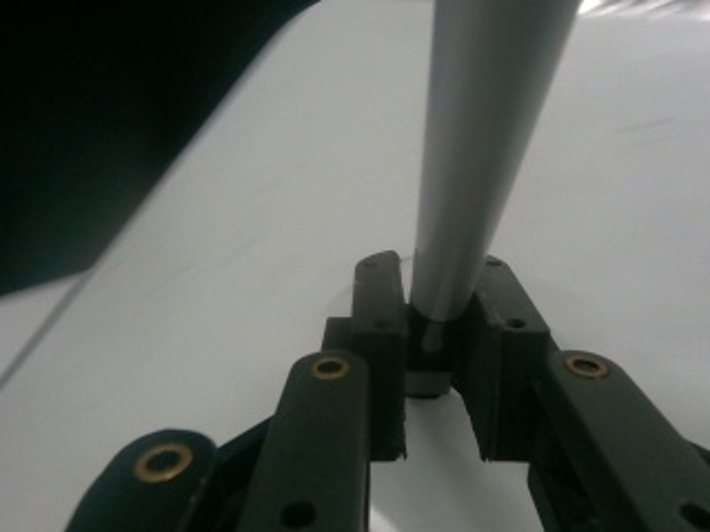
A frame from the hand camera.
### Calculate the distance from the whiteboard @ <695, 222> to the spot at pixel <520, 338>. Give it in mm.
approx. 62 mm

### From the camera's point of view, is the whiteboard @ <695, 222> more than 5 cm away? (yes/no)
yes

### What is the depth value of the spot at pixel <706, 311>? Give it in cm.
approx. 9.3 cm

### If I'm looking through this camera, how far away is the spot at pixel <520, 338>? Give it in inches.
approx. 2.8 in

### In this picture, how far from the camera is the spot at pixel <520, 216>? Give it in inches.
approx. 4.9 in

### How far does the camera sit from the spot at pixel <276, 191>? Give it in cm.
approx. 17.7 cm

